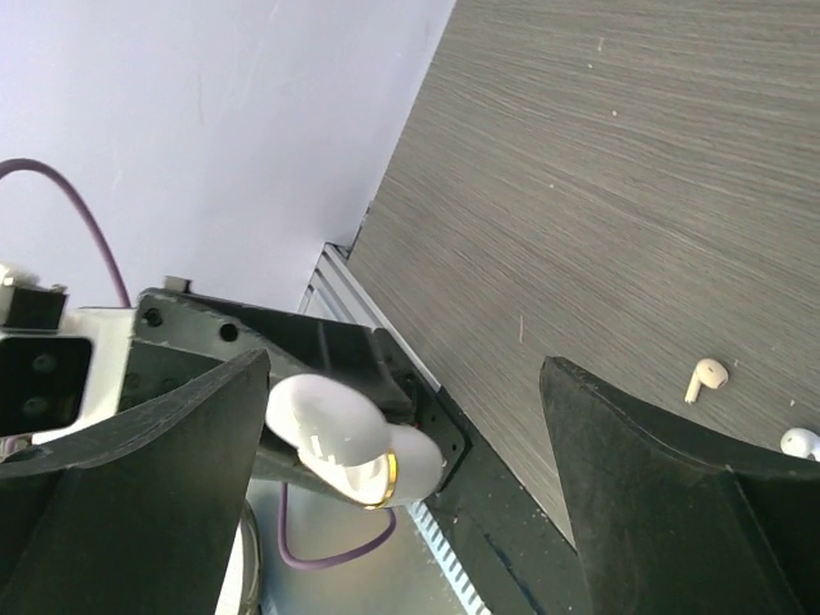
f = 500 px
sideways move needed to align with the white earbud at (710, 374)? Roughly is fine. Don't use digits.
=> Eighteen centimetres right
